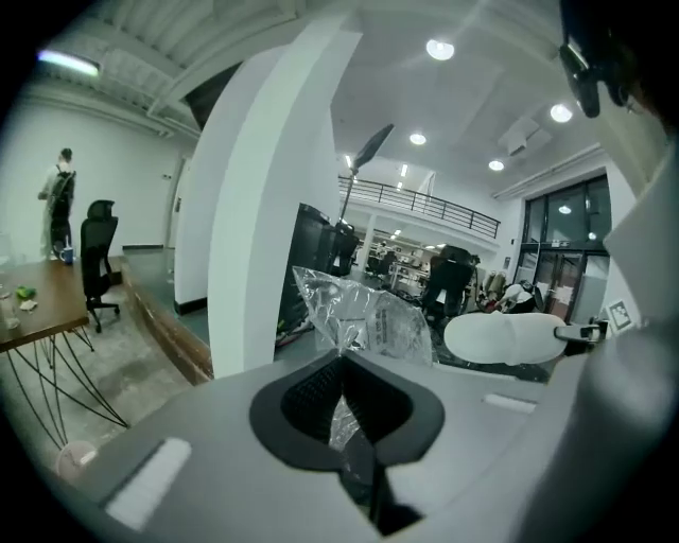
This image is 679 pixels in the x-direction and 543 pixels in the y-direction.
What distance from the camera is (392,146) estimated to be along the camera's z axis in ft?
16.019

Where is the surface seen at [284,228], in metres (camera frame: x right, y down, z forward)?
(-0.213, -0.167, 0.601)

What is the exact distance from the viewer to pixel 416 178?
5.582 m

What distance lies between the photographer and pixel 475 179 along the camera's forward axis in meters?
4.519

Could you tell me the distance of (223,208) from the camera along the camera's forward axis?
0.470 metres

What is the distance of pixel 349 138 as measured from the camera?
512.1 cm

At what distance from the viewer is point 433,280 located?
178.5cm

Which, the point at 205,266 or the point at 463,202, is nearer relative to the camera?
the point at 205,266

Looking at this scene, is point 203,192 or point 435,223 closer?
point 203,192

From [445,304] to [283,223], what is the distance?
1.901m

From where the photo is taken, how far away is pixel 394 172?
569.8cm

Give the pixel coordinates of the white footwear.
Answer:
[508,338]

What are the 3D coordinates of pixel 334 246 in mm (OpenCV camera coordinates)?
(-58, -326, 2123)

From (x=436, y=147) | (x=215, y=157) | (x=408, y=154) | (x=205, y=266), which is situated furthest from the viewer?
(x=408, y=154)

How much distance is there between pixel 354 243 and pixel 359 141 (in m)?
5.270

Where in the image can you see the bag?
(361, 315)

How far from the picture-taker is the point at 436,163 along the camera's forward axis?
15.798 feet

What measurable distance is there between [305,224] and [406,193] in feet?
20.738

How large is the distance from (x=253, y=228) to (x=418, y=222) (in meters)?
6.288
